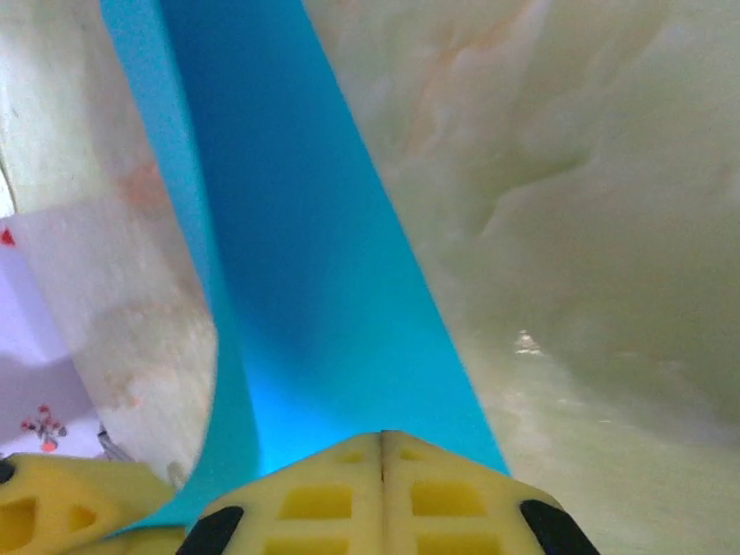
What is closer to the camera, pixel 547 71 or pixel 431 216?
pixel 547 71

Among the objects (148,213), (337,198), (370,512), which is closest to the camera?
(370,512)

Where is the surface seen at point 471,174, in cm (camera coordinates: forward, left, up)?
(9.4, -2.1, 2.2)

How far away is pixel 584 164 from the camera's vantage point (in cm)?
7.9

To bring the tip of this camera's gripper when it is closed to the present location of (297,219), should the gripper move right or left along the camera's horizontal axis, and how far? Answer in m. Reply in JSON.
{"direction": "left", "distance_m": 0.025}

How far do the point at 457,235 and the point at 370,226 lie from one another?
2.5cm

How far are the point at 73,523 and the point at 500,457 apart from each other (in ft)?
0.325

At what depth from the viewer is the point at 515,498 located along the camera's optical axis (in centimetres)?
6.4

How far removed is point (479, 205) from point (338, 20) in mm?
54

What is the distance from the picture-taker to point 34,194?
390 millimetres

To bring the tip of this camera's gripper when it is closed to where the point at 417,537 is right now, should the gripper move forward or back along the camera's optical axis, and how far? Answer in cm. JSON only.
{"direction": "back", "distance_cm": 3.6}

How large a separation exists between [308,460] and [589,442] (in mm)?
62

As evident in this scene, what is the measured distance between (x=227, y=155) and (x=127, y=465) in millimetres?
93

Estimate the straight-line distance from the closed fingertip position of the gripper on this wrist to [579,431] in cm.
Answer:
4.4

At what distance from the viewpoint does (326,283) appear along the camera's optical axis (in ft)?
0.453

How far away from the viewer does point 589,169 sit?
0.257 feet

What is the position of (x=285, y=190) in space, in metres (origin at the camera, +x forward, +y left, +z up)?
(0.135, 0.027, 0.026)

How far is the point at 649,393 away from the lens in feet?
0.279

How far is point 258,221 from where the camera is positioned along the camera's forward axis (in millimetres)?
150

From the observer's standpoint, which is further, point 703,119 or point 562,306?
point 562,306

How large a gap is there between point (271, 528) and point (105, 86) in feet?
0.714

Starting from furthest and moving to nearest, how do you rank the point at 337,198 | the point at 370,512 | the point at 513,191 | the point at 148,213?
1. the point at 148,213
2. the point at 337,198
3. the point at 513,191
4. the point at 370,512

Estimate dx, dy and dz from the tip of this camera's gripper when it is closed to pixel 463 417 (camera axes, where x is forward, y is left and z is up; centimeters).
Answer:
(2.7, -2.2, -0.1)

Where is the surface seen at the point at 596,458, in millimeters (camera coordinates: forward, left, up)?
(98, -49, -40)

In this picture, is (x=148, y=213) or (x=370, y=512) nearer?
(x=370, y=512)

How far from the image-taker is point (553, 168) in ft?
0.270

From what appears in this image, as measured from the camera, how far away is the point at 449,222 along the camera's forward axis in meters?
0.102
